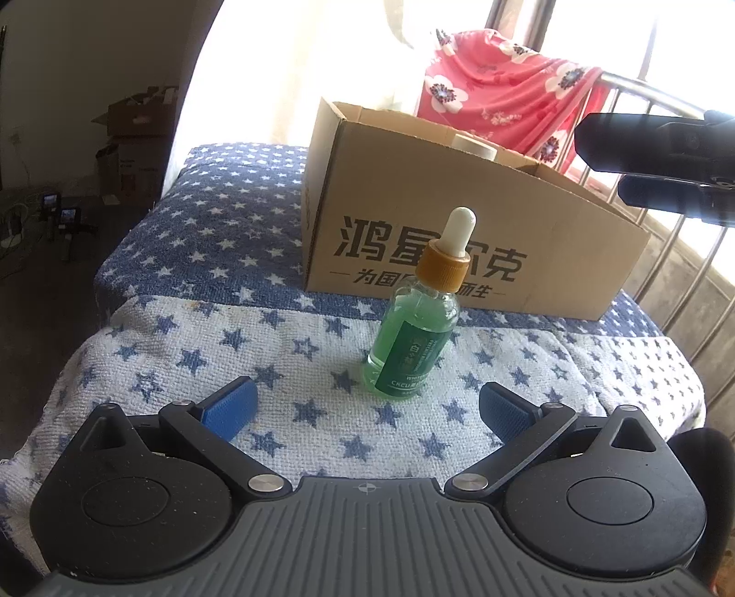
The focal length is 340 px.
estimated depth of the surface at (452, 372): 18.8 cm.
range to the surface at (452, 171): 17.6 cm.
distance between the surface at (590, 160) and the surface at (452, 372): 13.1 cm.
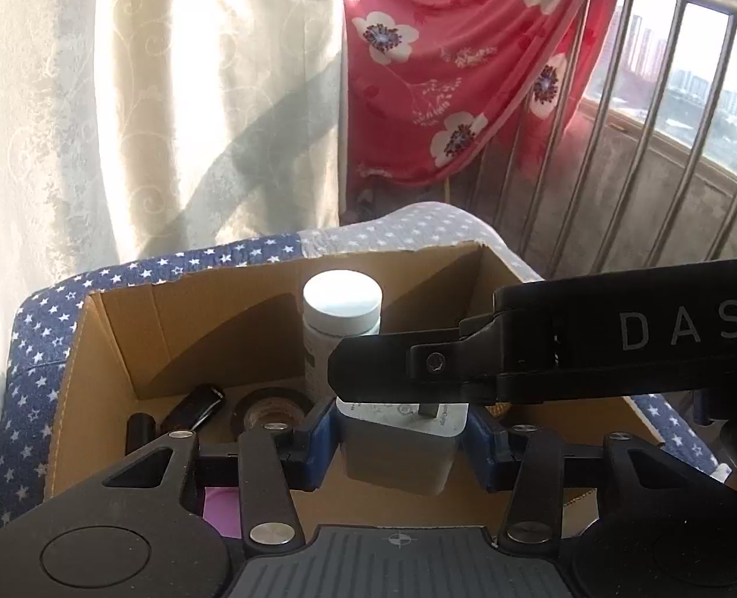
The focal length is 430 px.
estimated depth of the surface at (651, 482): 7.1 cm.
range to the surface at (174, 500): 6.8 cm.
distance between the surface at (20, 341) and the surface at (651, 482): 49.0 cm.
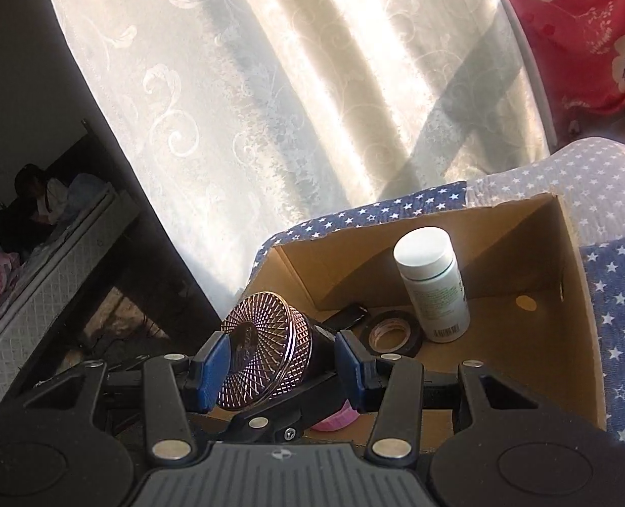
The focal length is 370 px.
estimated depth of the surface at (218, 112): 56.2 cm.
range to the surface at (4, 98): 185.8 cm.
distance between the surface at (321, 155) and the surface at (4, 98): 264.4 cm.
